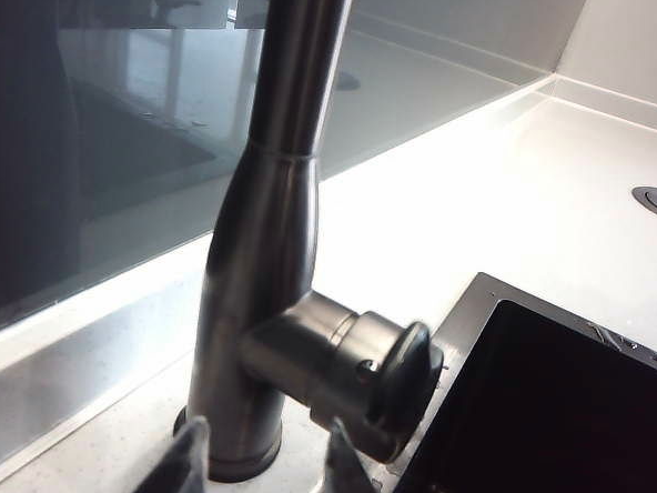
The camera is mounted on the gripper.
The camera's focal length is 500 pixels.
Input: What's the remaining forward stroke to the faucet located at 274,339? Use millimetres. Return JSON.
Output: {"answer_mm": 72}
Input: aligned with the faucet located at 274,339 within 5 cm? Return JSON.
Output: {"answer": true}
